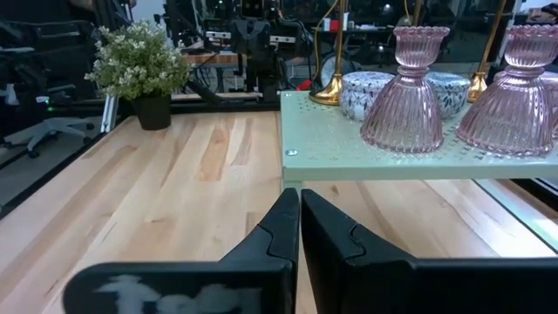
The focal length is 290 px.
Would turning the camera to the left make the plant drift toward the edge of the frame?
1: no
2: yes
Answer: 1
If the left and right halves of the photo were swapped, would the plant end up in the left half?
1: no
2: yes
Answer: 1
